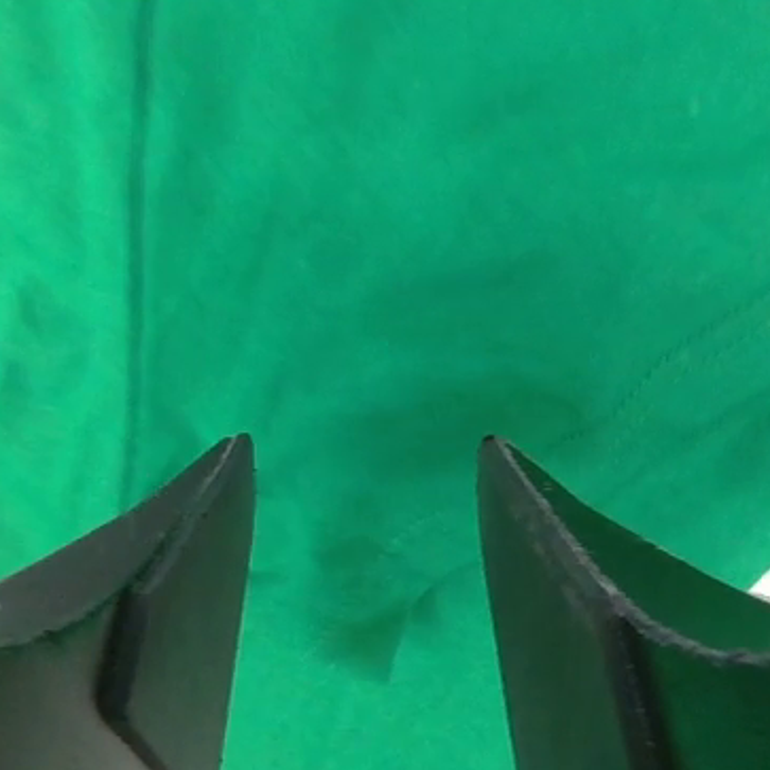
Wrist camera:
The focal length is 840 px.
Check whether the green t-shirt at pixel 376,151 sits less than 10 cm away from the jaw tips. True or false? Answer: True.
